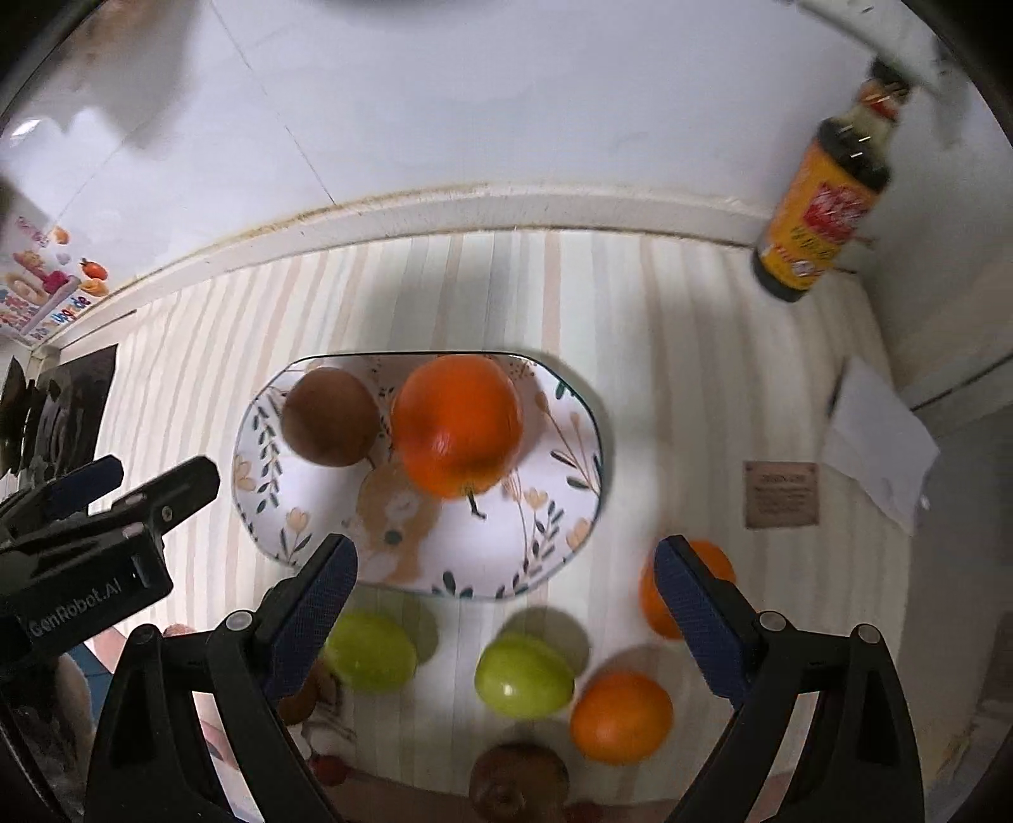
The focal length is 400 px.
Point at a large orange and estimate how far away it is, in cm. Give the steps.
Pixel: (456, 423)
Edge pixels: (454, 356), (460, 497)
Apparent size = √((460 - 454)² + (497 - 356)²) = 141 px
Physical size ≈ 7.5 cm
Depth = focal length · physical size / apparent size = 400 · 7.5 / 141 = 21.3 cm
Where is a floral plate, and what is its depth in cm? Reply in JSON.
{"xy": [285, 507], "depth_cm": 26.2}
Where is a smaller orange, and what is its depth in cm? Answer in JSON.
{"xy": [621, 716], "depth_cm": 17.3}
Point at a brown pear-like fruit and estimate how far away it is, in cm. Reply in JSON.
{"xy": [330, 417], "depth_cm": 21.9}
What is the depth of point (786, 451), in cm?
24.1
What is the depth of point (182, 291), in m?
0.363
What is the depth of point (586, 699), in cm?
19.1
